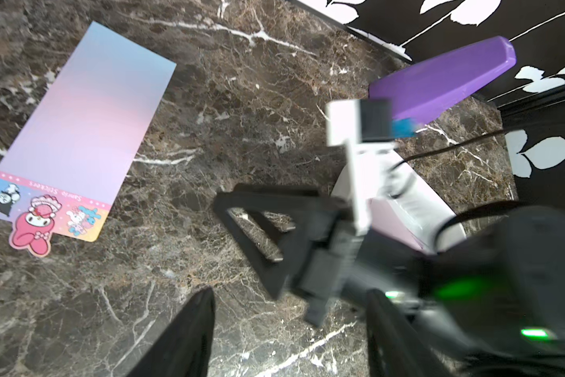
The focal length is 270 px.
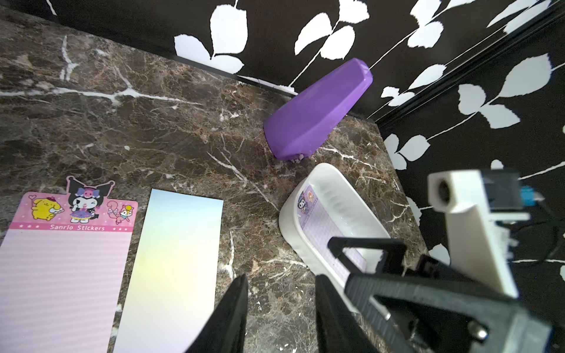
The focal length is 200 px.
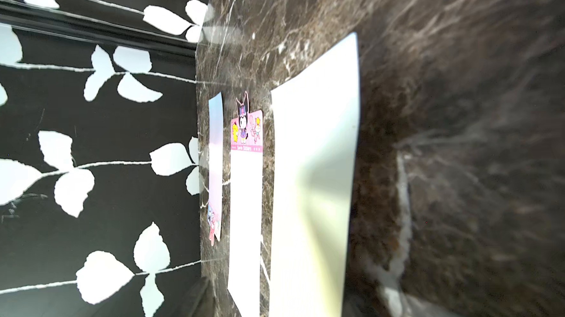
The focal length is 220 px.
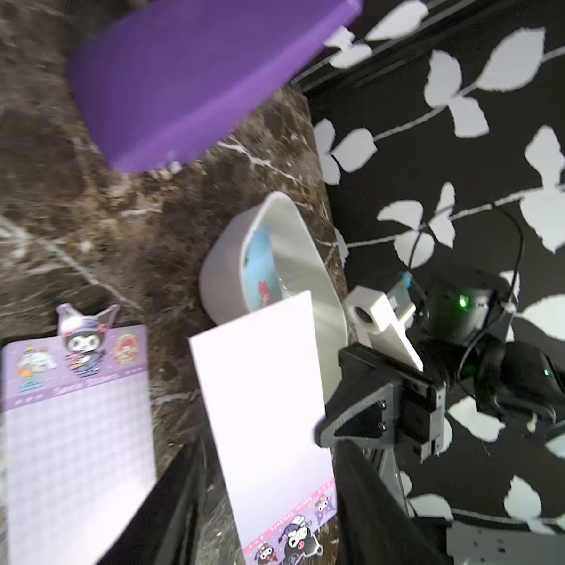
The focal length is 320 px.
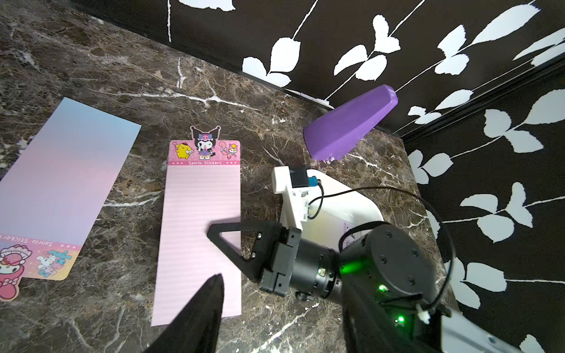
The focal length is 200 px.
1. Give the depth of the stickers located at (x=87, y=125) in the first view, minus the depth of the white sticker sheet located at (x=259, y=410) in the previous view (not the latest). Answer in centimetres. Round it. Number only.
5
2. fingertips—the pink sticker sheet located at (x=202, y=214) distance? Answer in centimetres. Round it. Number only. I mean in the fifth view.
22
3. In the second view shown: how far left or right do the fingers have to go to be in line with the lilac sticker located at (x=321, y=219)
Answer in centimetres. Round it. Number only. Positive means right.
+9
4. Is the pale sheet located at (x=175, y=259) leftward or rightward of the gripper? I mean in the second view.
left
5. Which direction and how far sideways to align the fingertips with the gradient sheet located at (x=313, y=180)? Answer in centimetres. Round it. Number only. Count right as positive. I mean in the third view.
+2
